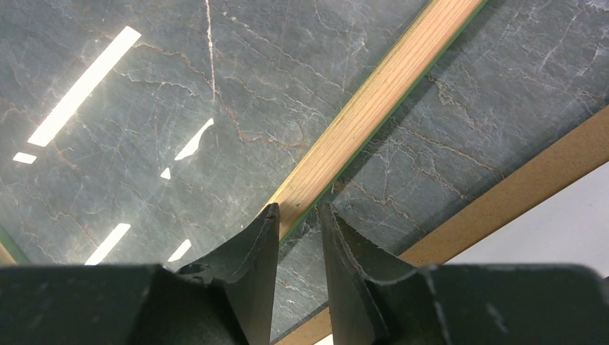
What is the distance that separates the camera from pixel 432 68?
0.153m

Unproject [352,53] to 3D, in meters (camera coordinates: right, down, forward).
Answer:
(0.026, -0.064, 0.163)

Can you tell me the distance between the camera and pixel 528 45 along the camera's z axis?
14.2 cm

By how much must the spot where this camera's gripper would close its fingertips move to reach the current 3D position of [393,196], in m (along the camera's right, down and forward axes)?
(0.048, -0.005, 0.009)

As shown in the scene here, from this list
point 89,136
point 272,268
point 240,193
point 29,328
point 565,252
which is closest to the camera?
point 29,328

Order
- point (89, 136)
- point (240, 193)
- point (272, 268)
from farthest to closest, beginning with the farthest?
point (89, 136)
point (240, 193)
point (272, 268)

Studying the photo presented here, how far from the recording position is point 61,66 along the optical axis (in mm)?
219

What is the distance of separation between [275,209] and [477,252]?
0.310ft

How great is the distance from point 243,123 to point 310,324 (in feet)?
0.387

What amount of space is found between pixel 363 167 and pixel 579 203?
9.3 centimetres

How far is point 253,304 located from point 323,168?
87mm

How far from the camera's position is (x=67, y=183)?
0.218m

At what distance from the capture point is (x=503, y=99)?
0.145 m

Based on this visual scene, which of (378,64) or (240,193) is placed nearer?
(378,64)

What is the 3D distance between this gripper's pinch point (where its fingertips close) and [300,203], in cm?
0.5

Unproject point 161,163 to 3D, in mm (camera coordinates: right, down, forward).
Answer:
(-89, -7, 196)

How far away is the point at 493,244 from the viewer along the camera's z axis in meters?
0.139

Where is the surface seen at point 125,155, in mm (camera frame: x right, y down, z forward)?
(-117, -12, 204)

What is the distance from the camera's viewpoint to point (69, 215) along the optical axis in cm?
21.7

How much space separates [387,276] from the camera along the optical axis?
0.219 ft

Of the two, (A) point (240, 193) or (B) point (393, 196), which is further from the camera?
(A) point (240, 193)

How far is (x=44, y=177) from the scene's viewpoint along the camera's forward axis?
22.4 cm

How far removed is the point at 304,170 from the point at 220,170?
59 millimetres

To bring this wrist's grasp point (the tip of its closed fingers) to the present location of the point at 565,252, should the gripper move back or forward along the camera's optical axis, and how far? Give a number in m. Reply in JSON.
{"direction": "back", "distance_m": 0.019}

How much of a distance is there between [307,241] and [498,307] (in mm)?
143

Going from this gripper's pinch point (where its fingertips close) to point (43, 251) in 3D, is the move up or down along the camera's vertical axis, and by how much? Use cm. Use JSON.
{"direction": "down", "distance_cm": 3.9}

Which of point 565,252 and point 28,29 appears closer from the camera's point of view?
point 565,252
